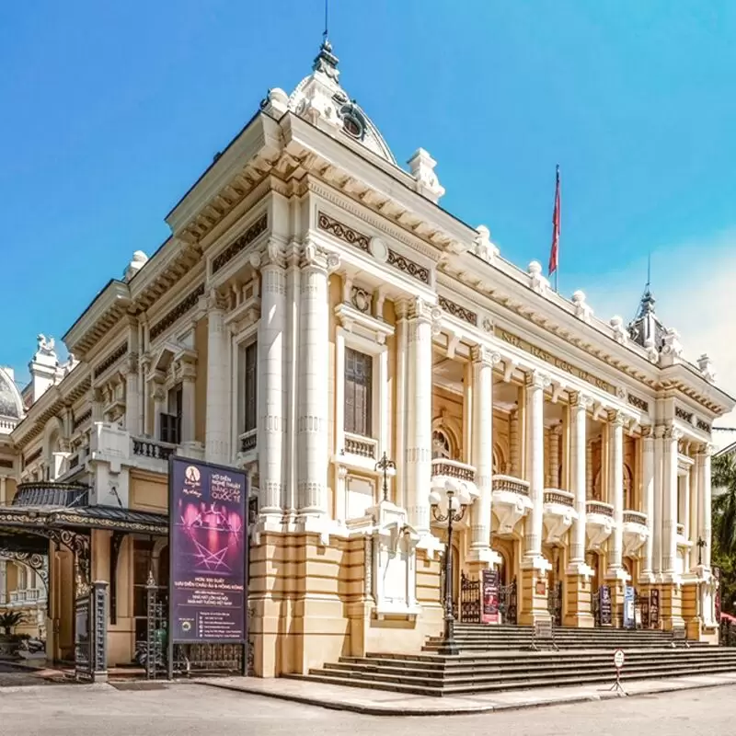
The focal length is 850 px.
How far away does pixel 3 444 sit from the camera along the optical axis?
165ft

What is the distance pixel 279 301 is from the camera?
2088 cm

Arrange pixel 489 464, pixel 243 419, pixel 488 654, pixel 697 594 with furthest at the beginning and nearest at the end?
pixel 697 594 > pixel 489 464 > pixel 243 419 > pixel 488 654

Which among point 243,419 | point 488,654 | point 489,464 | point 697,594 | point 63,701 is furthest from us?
point 697,594

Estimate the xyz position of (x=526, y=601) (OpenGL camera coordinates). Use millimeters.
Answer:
(5326, -7826, -28688)

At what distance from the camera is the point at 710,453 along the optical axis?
131ft

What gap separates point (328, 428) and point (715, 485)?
31.4m

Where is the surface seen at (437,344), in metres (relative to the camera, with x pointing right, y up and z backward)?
(2.17, 0.73, -26.75)

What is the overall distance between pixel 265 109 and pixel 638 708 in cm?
1540

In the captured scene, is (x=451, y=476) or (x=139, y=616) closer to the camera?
(x=139, y=616)

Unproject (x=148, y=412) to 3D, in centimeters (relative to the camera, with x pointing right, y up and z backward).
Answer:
(-726, -148, -2828)

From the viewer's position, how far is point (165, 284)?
2725cm

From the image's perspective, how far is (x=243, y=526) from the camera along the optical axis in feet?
63.5

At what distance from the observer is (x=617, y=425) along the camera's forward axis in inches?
1347

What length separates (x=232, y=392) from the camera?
2291cm

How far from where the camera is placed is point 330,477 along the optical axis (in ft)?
68.8

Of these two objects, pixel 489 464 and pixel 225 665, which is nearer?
pixel 225 665

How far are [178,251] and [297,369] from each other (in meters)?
7.20

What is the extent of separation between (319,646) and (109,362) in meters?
17.2

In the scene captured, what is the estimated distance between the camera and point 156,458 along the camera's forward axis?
2273 cm

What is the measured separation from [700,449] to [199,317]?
25.6 meters

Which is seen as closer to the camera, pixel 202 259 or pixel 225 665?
pixel 225 665

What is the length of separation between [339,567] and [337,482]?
80.6 inches
